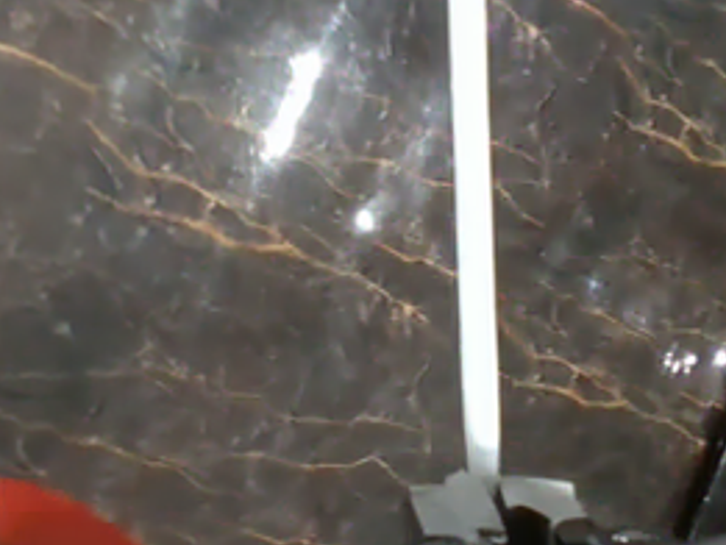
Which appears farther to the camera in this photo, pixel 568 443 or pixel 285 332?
pixel 568 443

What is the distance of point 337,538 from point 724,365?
0.925ft

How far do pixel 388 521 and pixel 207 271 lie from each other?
0.583ft

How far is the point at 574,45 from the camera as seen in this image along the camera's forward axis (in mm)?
632

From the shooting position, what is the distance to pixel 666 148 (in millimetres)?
691

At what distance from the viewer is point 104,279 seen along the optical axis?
50.8 cm

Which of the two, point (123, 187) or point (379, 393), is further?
point (379, 393)

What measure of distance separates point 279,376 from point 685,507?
0.325 m

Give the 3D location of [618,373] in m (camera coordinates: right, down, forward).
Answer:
(0.142, 0.056, 0.716)

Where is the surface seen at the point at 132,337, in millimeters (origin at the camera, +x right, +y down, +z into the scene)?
(-97, 27, 522)

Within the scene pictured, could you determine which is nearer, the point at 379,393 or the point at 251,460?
the point at 251,460

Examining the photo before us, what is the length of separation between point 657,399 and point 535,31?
0.243 metres

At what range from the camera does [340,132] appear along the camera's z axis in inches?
22.08

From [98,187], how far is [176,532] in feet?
0.541

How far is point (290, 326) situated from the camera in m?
0.570

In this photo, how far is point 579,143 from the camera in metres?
0.652

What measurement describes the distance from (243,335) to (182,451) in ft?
0.190

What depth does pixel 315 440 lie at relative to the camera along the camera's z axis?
0.596 metres

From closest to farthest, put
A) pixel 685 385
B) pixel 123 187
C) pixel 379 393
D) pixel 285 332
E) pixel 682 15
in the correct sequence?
pixel 123 187 < pixel 285 332 < pixel 379 393 < pixel 682 15 < pixel 685 385

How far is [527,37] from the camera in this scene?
612 mm

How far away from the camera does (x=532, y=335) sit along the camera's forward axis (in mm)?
666

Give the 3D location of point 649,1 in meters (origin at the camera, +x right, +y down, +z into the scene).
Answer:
(0.146, -0.139, 0.655)

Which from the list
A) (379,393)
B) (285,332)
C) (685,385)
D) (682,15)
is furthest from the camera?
(685,385)
